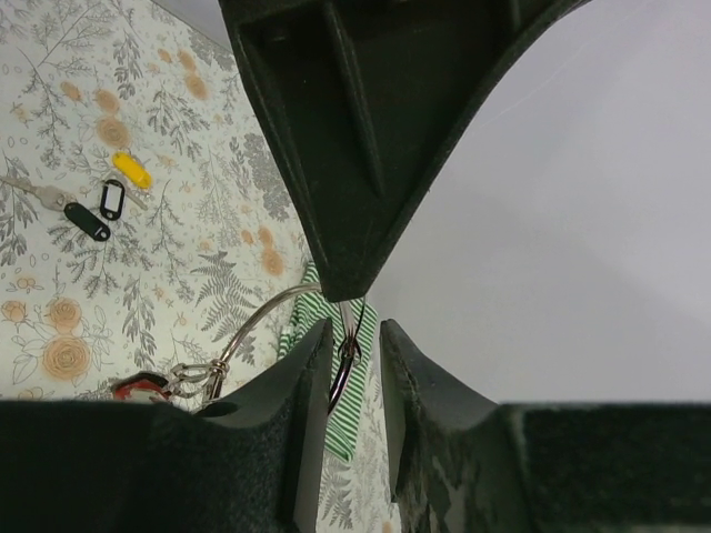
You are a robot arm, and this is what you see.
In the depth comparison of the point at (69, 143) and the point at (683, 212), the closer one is the point at (69, 143).
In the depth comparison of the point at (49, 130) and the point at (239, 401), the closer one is the point at (239, 401).
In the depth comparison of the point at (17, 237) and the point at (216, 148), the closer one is the point at (17, 237).
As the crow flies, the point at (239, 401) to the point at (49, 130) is 49 cm.
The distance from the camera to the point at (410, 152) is 11 cm.
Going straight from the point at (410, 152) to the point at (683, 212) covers 66 cm.
